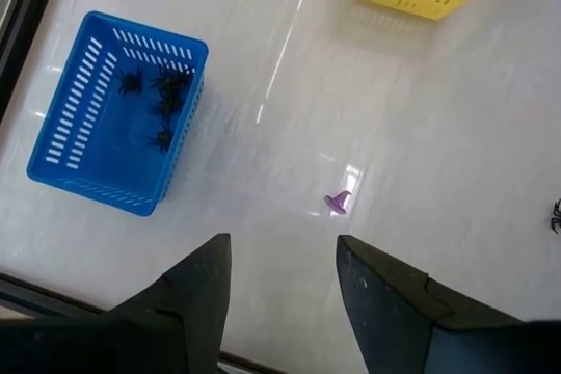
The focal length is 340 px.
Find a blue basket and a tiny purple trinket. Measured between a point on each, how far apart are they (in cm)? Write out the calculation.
Blue basket: at (98, 160), depth ≈ 32.8 cm
Tiny purple trinket: at (336, 202), depth ≈ 31.9 cm
Offset in the image plane ≈ 23.4 cm
Depth offset = 32.8 − 31.9 = 0.9 cm
Straight-line distance = √(offset in the image plane² + depth offset²) = √(23.4² + 0.9²) = 23.4 cm
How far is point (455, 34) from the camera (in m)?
0.328
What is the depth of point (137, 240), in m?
0.325
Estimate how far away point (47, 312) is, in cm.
30.5
